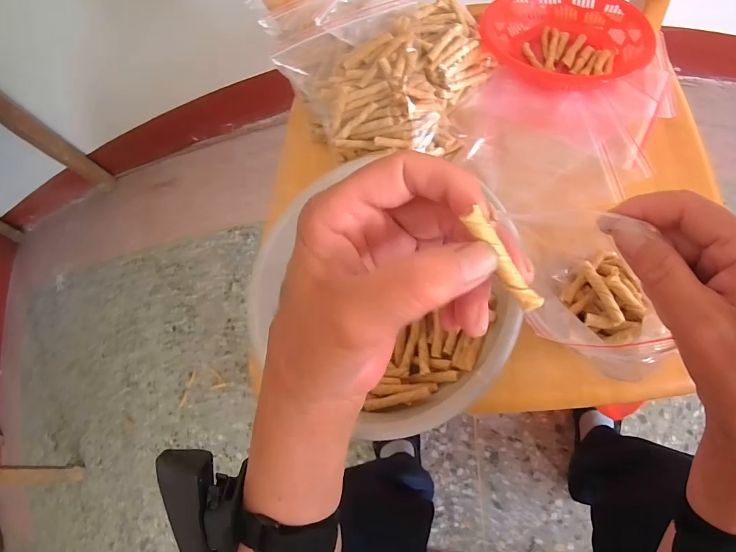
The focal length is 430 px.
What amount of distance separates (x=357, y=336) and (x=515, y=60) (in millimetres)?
347

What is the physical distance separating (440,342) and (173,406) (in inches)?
30.98

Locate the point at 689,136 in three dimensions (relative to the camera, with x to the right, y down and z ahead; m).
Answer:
(0.276, -0.137, 0.293)

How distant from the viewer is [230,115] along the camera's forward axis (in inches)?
40.75

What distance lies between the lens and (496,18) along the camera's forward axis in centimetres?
35.6

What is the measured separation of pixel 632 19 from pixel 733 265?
339mm

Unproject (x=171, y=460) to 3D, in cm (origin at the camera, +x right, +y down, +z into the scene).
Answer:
(-11.2, 9.1, 19.9)

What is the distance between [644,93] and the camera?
31.5 centimetres

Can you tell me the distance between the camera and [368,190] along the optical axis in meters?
0.15

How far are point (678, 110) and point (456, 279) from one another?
338mm

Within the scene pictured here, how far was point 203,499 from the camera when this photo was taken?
0.19m

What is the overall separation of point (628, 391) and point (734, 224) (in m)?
0.18

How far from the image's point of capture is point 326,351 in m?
0.15

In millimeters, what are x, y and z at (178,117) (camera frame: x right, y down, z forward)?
(-534, -420, 1030)

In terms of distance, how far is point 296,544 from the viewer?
19.7cm

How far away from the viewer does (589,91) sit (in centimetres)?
33.4

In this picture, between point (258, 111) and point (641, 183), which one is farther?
point (258, 111)

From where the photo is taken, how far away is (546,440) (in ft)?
2.03

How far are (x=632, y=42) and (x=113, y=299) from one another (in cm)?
118.4
